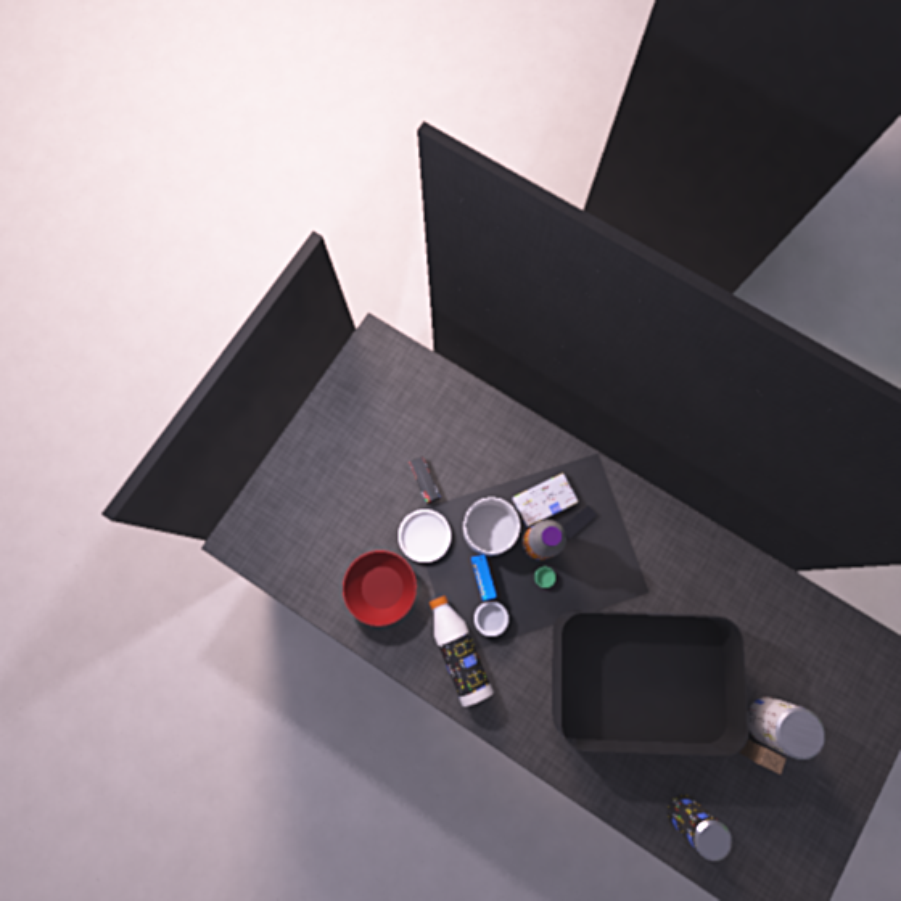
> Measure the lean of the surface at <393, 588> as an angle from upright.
88°
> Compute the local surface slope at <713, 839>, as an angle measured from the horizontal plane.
0°
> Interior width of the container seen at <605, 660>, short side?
205 millimeters
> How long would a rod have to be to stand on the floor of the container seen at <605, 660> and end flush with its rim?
79 millimeters
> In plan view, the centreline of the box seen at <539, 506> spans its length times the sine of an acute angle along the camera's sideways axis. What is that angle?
65°
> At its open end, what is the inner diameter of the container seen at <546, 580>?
31 millimeters
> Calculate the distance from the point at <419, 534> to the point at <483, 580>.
140 millimeters
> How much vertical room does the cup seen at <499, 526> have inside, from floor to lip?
70 millimeters
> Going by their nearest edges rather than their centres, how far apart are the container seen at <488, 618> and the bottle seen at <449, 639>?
16 millimeters
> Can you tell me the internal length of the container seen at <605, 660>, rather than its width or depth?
287 millimeters
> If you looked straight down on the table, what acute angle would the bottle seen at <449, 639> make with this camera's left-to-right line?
67°
